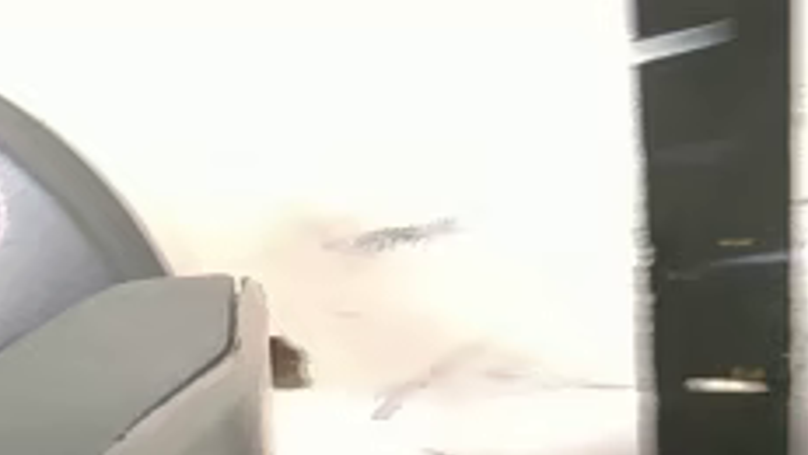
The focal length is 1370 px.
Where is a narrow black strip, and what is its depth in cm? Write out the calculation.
Position in the image: (711, 243)
Endpoints: (643, 239), (797, 237)
Apparent size = √((797 − 643)² + (239 − 237)²) = 154 px
Real size ≈ 1.9 cm
Distance from the camera = focal length × real size / apparent size = 1370 × 1.9 / 154 = 16.9 cm
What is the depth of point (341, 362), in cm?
20.5
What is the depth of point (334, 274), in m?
0.197
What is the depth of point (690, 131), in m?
0.172
